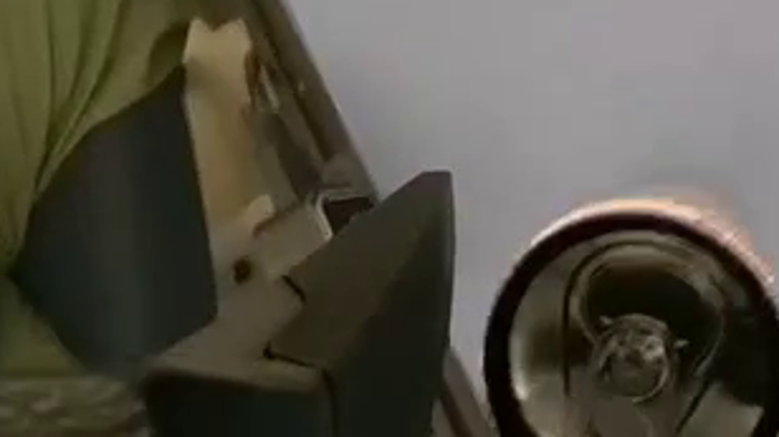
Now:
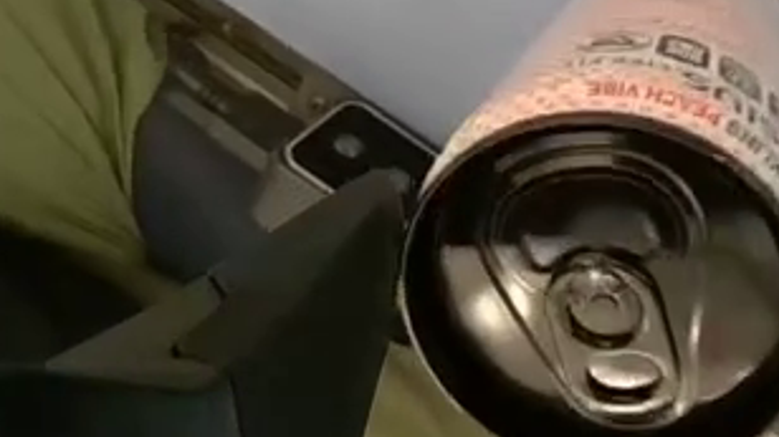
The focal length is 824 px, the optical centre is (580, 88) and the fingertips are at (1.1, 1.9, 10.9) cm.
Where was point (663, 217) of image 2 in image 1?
[702, 320]
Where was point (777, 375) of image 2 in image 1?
out of view
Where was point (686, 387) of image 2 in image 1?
out of view
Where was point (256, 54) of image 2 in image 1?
[311, 118]
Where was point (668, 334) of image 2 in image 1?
[674, 406]
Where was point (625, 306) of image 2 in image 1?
[649, 374]
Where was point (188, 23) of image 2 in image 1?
[273, 67]
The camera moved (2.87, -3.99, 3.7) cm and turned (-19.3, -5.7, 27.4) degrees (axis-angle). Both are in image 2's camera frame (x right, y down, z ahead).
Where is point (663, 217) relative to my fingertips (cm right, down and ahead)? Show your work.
In image 1: (702, 320)
Lens distortion: small
Corrected for the turn = (702, 320) rotated by (19.3, 5.7, -27.4) degrees = (810, -52)
Shift in y = -52 - 217 = -269 px
Pixels from centre = -52 - 88 = -140 px
Depth = (focal length · move down - pixels from centre · move ahead) / shift = (824 · (-3.99) - (-140) · 3.7) / (-269) = (-3287.76 - (-518)) / (-269) = -2769.76 / (-269) = 10.3 cm
Right of the camera = (x - centre x) · depth / focal length = (663 - 580) · 10.3 / 824 = 1.0 cm
Down from the camera = (y - centre y) · depth / focal length = (217 - 88) · 10.3 / 824 = 1.6 cm
Offset = (right, down, depth) - fingertips = (1.0, 1.6, 10.3) - (1.1, 1.9, 10.9) = (-0.1, -0.3, -0.6) cm
Between the fingers? yes
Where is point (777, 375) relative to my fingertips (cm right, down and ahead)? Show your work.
In image 1: out of view, so can't triangulate
Depth ≈ 10.2 cm
Right of the camera = (x - centre x) · depth / focal length = (777 - 580) · 10.2 / 824 = 2.4 cm
Down from the camera = (y - centre y) · depth / focal length = (375 - 88) · 10.2 / 824 = 3.6 cm
Offset = (right, down, depth) - fingertips = (2.4, 3.6, 10.2) - (1.1, 1.9, 10.9) = (1.3, 1.7, -0.7) cm
Between the fingers? maybe
